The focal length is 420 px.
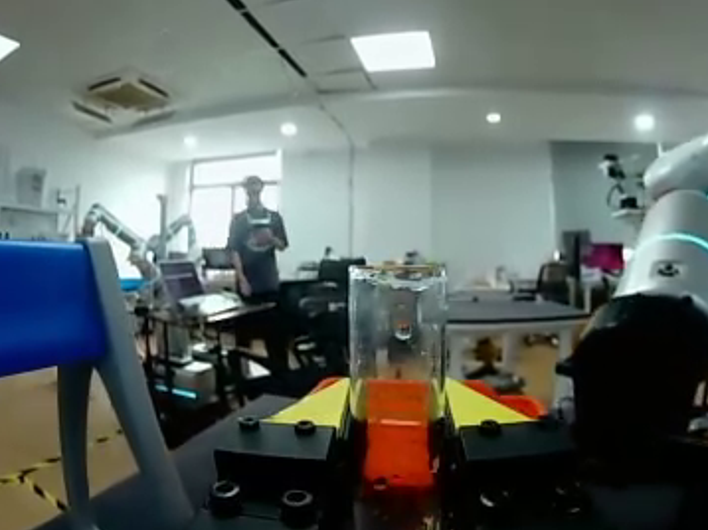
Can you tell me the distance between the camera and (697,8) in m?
1.708

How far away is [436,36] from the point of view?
2.763 metres

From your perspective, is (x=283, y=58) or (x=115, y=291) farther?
(x=283, y=58)

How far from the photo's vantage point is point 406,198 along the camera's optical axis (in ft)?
17.023

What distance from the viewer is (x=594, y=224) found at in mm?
4767

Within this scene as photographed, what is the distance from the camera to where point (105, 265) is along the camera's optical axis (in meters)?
0.229

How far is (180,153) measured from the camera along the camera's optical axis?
552.1 cm

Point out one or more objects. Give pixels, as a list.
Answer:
- tube (398, 335)

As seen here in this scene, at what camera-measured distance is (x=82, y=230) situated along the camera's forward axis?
7.698 ft

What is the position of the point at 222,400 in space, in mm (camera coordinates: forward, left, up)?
(2528, 854, -879)

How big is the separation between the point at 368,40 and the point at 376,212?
2.645 meters

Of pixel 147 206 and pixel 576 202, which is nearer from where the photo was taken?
pixel 576 202

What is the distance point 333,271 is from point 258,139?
3.013m

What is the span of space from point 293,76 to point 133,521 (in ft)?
12.319

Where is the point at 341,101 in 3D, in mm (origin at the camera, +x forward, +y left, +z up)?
(3902, 145, 1589)

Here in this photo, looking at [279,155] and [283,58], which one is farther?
[279,155]

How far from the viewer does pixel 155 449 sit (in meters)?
0.225

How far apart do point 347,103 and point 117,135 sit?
9.576ft
